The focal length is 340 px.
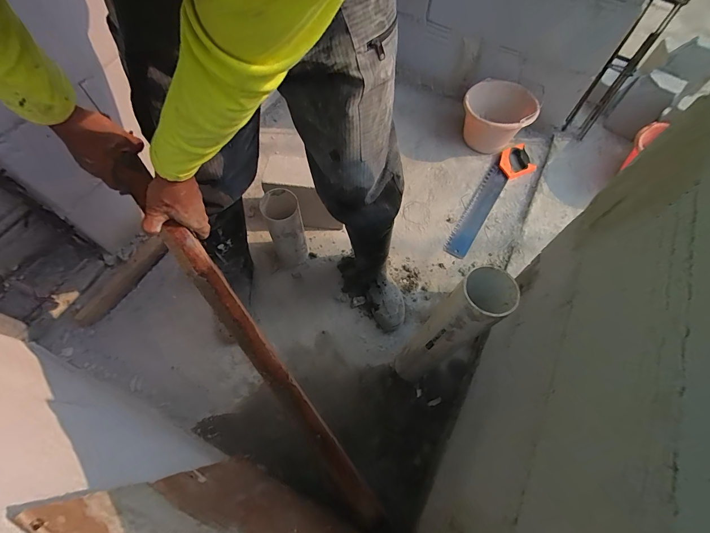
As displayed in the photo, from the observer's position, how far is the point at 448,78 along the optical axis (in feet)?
4.657

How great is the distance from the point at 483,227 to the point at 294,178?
0.651 meters

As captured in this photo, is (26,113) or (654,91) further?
(654,91)

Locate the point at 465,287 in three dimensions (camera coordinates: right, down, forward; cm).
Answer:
(15.1, 2.9, 46.5)

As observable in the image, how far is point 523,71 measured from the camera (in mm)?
1319

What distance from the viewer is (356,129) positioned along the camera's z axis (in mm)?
510

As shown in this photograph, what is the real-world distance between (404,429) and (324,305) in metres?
0.382

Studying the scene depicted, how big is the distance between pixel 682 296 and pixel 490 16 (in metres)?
1.297

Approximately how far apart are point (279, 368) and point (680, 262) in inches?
21.85

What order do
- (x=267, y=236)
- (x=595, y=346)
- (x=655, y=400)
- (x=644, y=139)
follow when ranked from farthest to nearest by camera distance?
(x=644, y=139), (x=267, y=236), (x=595, y=346), (x=655, y=400)

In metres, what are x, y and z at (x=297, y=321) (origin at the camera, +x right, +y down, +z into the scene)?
(-0.162, 0.154, 0.958)

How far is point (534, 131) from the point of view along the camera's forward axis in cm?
145.8

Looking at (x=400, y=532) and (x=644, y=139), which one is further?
(x=644, y=139)

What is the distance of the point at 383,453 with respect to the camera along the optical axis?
85.7 cm

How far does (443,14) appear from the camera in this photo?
127.2 cm

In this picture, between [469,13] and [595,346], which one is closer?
[595,346]

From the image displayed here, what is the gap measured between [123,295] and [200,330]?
0.788 feet

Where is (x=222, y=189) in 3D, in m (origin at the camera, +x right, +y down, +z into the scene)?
(-0.240, -0.139, 0.619)

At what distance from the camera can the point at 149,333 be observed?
0.917 meters

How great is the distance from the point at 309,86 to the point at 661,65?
5.664 ft

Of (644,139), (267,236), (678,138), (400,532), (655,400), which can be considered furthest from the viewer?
(644,139)

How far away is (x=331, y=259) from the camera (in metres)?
1.020

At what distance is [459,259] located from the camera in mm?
1088
